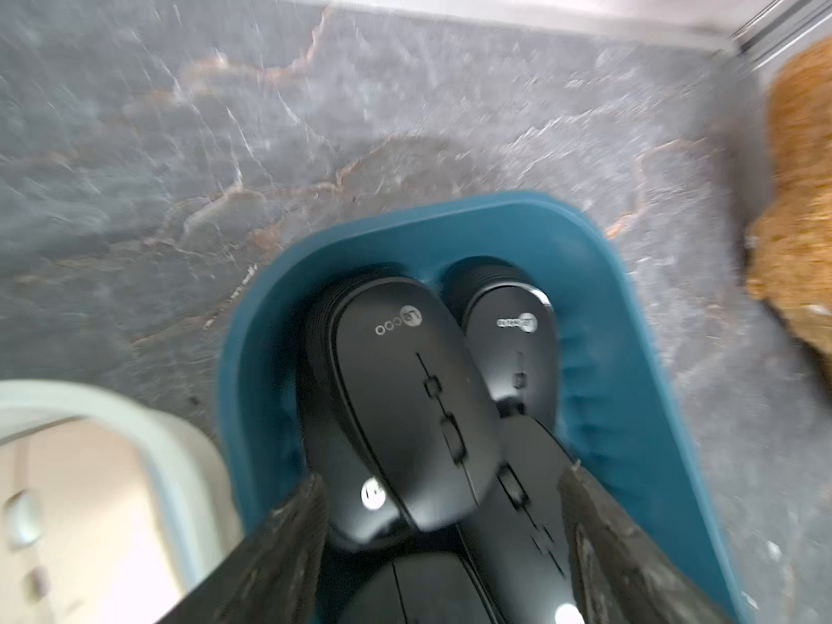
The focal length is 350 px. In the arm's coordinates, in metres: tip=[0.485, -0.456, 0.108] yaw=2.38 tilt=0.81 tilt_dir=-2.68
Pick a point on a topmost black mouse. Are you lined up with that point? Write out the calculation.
Topmost black mouse: at (405, 388)
Spot straight below the gripper: (418, 476)
Offset right in the picture ≈ -0.006 m
Offset up in the picture ≈ 0.028 m
Picture right, in the arm's axes = (cos(yaw), sin(yaw)) = (cos(2.38), sin(2.38)) = (-0.724, 0.690)
Picture up, in the arm's axes = (-sin(yaw), cos(yaw)) = (-0.690, -0.724)
Move = offset right × picture right + offset up × picture up = -0.006 × (-0.724, 0.690) + 0.028 × (-0.690, -0.724) = (-0.015, -0.024) m
Target = tip + move = (0.485, -0.456) + (-0.015, -0.024) = (0.470, -0.480) m
Length of the move = √((-0.015)² + (-0.024)²) = 0.028 m
Lined up (within 0.02 m)? 0.028 ≥ 0.02, so no
